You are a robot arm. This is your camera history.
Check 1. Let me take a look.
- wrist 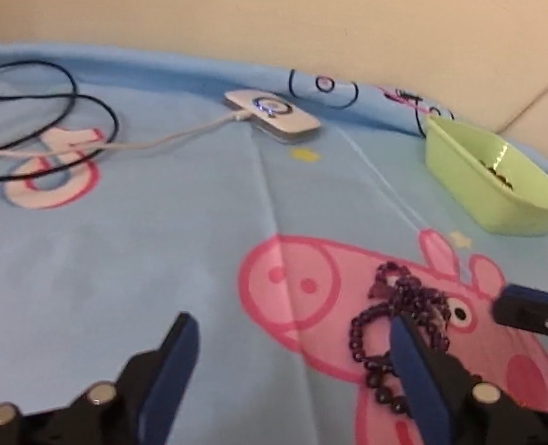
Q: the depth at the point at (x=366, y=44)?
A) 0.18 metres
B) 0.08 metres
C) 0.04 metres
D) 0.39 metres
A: D
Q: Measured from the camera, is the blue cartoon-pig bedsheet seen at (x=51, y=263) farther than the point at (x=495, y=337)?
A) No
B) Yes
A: A
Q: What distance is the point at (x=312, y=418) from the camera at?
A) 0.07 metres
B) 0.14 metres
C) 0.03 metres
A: B
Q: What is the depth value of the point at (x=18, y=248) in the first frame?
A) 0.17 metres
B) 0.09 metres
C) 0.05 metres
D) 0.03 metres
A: A
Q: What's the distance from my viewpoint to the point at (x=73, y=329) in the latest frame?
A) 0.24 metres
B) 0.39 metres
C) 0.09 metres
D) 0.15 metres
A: D
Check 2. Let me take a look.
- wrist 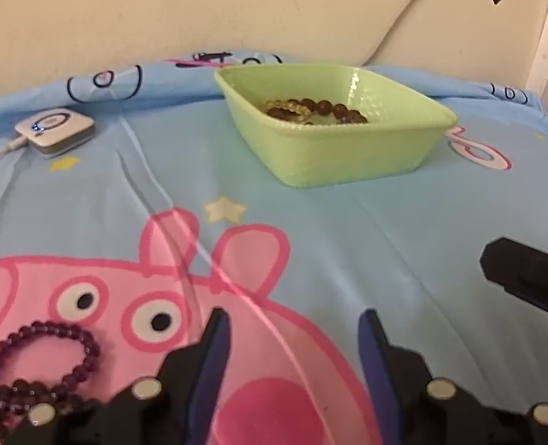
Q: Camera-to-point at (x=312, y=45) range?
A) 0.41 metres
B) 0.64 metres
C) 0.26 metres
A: A
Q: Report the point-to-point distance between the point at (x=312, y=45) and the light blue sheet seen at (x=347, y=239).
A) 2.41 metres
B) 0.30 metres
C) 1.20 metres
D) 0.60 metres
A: B
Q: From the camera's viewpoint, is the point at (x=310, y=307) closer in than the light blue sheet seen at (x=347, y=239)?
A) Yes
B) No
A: A
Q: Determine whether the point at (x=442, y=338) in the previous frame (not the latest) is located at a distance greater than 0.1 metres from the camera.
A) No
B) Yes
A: B
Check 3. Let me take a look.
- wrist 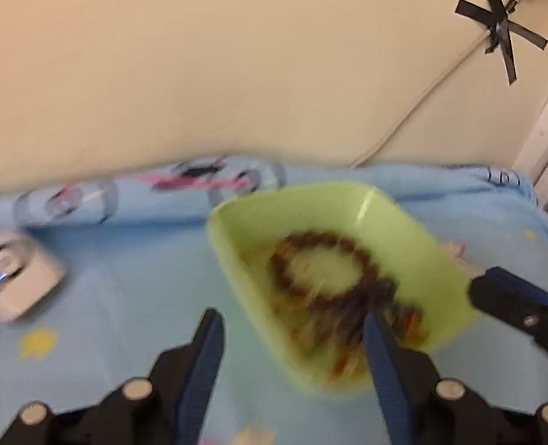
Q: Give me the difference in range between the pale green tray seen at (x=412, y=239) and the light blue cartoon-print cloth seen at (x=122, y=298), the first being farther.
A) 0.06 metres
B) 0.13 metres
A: A
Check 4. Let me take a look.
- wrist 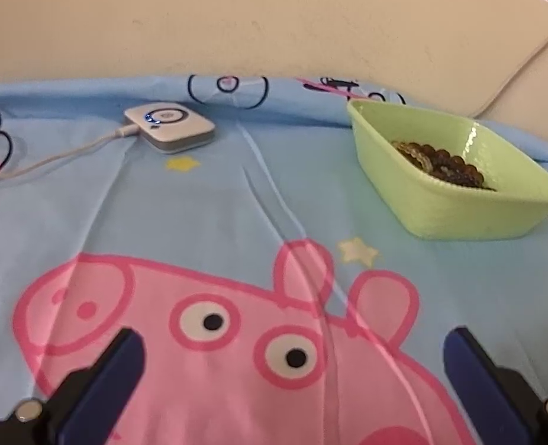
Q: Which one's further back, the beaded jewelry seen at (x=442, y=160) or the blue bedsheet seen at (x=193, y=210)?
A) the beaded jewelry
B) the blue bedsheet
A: A
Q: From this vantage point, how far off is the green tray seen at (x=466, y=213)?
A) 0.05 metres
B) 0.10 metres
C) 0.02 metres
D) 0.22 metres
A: D
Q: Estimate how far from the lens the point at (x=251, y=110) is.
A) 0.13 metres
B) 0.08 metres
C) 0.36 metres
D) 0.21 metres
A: C
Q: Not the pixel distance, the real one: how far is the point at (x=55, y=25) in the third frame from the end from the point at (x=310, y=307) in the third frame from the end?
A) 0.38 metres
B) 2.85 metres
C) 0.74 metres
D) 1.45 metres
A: A
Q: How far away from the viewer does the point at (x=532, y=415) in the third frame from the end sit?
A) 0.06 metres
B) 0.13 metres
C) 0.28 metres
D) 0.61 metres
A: A
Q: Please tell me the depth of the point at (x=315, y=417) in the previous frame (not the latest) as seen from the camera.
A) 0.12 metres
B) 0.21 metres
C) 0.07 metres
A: B
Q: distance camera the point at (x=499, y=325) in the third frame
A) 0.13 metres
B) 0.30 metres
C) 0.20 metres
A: B
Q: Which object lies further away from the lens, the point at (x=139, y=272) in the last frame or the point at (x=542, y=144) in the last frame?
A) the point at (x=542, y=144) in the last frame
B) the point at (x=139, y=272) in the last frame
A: A
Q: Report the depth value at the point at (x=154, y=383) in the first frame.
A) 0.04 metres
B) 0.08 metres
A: B
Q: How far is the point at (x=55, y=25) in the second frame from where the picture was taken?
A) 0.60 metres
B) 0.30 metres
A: B
